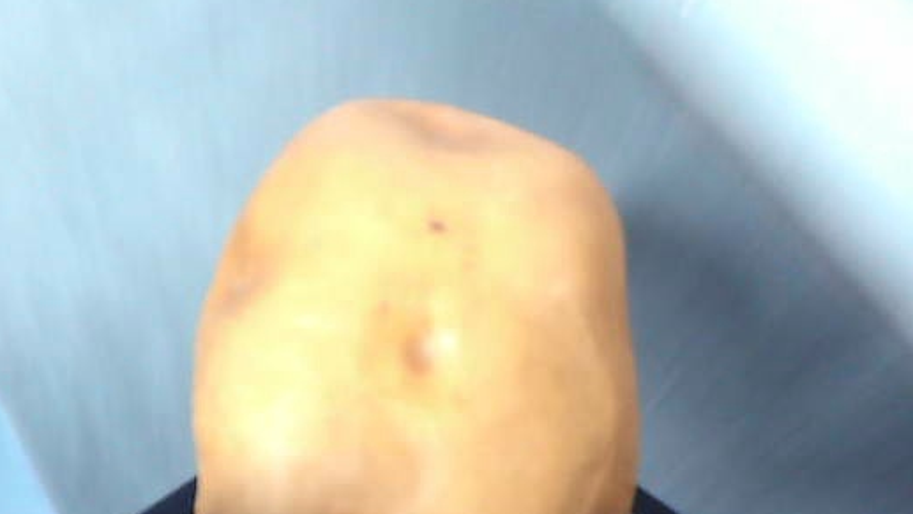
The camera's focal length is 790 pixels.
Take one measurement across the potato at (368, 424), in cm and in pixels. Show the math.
Physical span: about 5.5 cm
Opposite edges: (192, 420), (635, 432)
Span in pixels = sqrt((635 - 192)^2 + (432 - 420)^2) = 443 px
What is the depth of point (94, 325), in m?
0.275
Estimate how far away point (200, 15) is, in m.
0.290
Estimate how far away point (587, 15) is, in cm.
24.4
